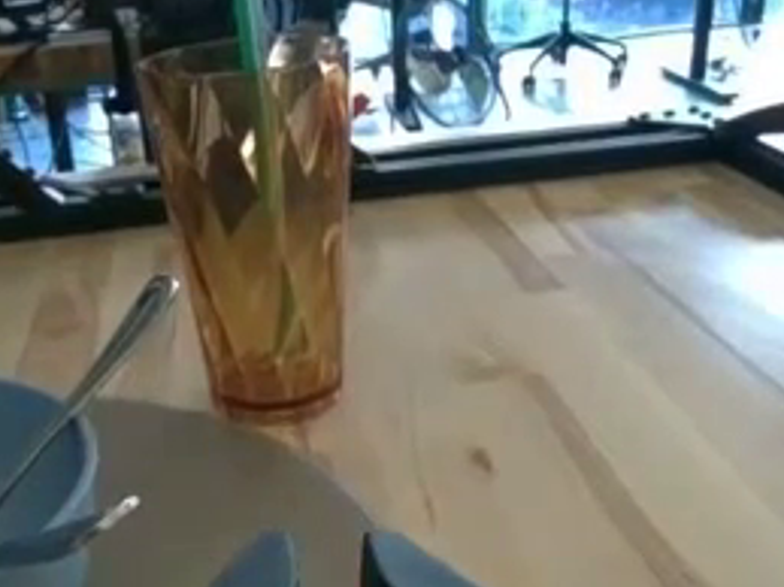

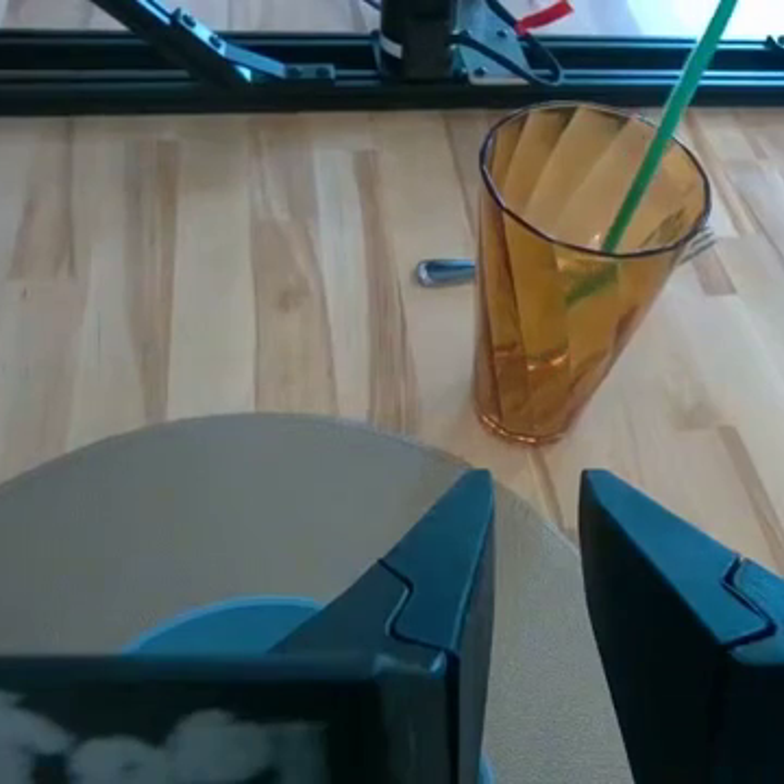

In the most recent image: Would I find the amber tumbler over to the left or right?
Right.
